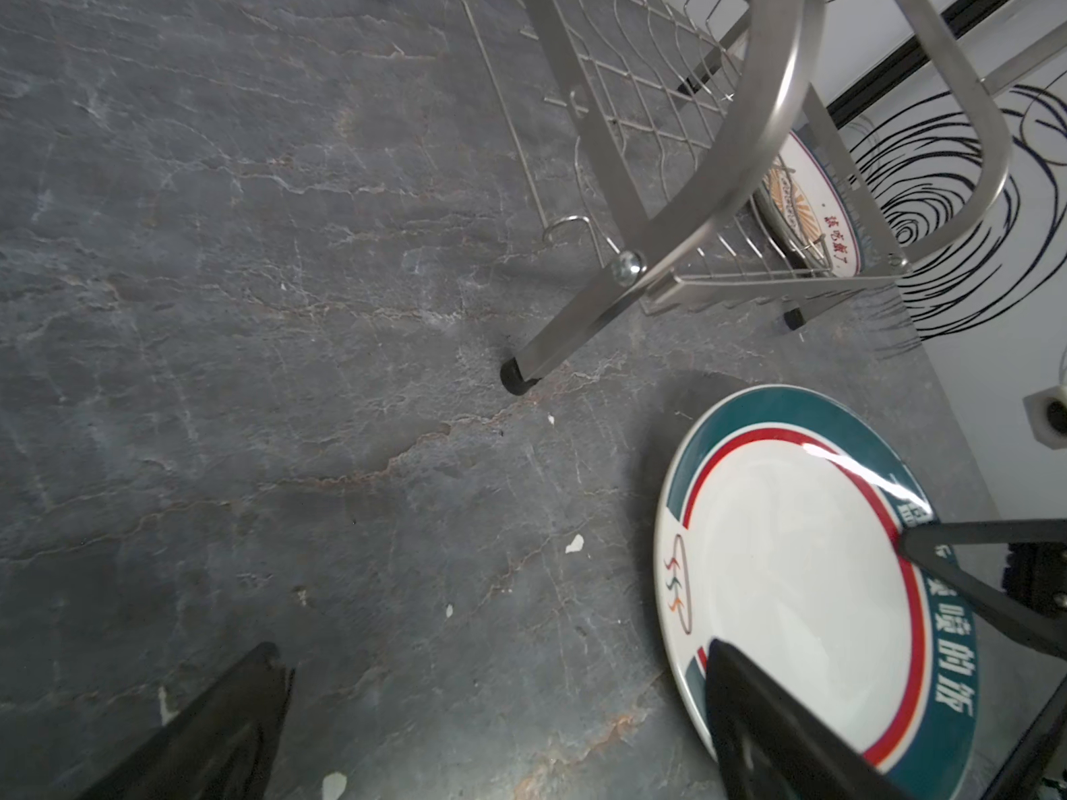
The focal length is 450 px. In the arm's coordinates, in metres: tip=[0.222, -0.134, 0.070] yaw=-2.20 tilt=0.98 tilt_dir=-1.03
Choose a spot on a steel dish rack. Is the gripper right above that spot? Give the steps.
Steel dish rack: pixel (683, 227)
Where the gripper would land: (388, 647)
Offset right in the image ≈ 0.042 m
Offset up in the image ≈ 0.102 m
Image right, in the arm's axes = (cos(yaw), sin(yaw)) = (cos(-2.20), sin(-2.20)) = (-0.589, -0.808)
Image up, in the arm's axes = (-sin(yaw), cos(yaw)) = (0.808, -0.589)
Move = offset right × image right + offset up × image up = 0.042 × (-0.589, -0.808) + 0.102 × (0.808, -0.589) = (0.058, -0.094) m
Goal = tip + move = (0.222, -0.134) + (0.058, -0.094) = (0.280, -0.228) m
Length of the move = √(0.058² + (-0.094)²) = 0.110 m
Lined up (within 0.02 m)? 0.110 ≥ 0.02, so no
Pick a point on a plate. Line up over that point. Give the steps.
Plate: pixel (791, 500)
Where the gripper would land: (388, 647)
Offset right in the image ≈ 0.230 m
Offset up in the image ≈ 0.065 m
Image right, in the arm's axes = (cos(yaw), sin(yaw)) = (cos(-2.20), sin(-2.20)) = (-0.589, -0.808)
Image up, in the arm's axes = (-sin(yaw), cos(yaw)) = (0.808, -0.589)
Move = offset right × image right + offset up × image up = 0.230 × (-0.589, -0.808) + 0.065 × (0.808, -0.589) = (-0.083, -0.224) m
Goal = tip + move = (0.222, -0.134) + (-0.083, -0.224) = (0.139, -0.358) m
Length of the move = √((-0.083)² + (-0.224)²) = 0.239 m
Lined up to begin with (within 0.02 m)? 0.239 ≥ 0.02, so no
